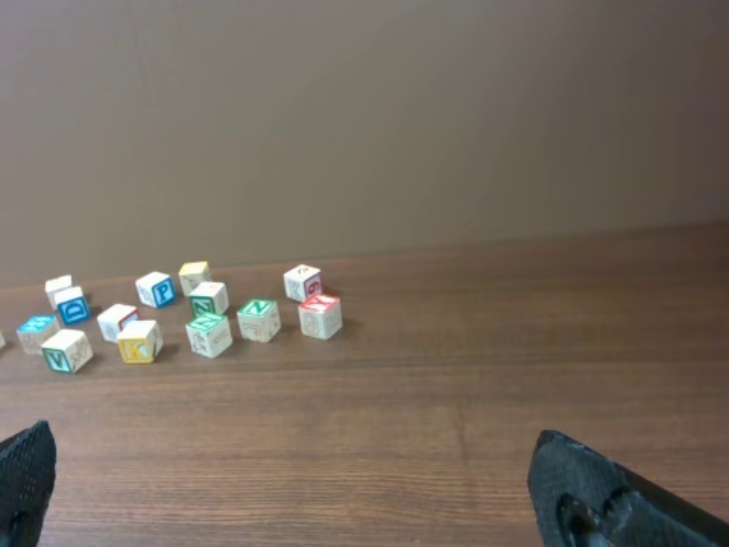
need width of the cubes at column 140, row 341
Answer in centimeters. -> 4.1cm.
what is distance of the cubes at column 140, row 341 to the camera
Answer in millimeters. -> 463mm.
